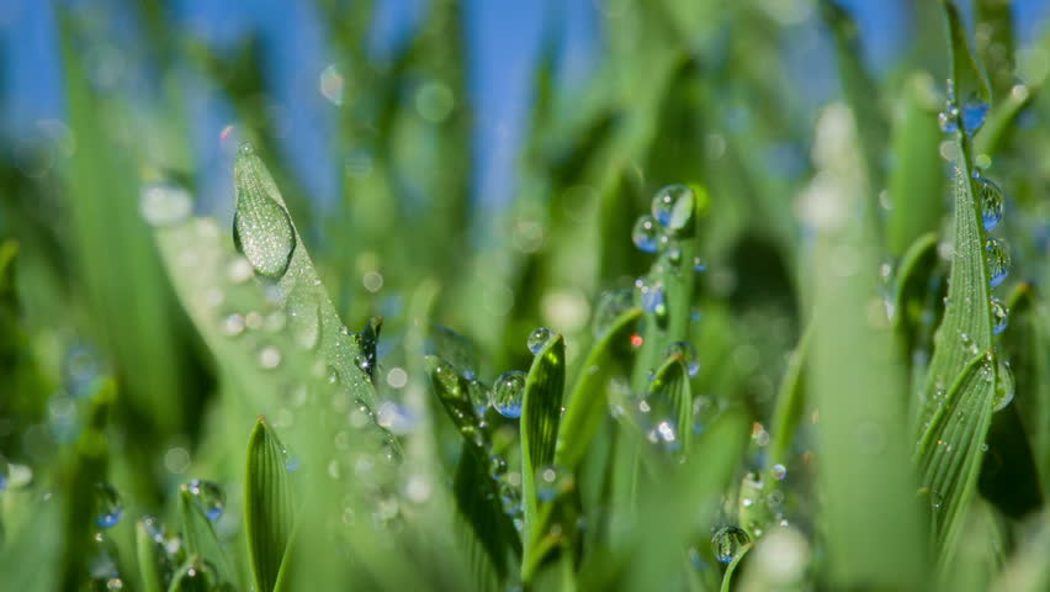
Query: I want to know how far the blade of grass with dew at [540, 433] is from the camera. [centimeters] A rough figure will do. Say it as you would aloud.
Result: seven centimetres
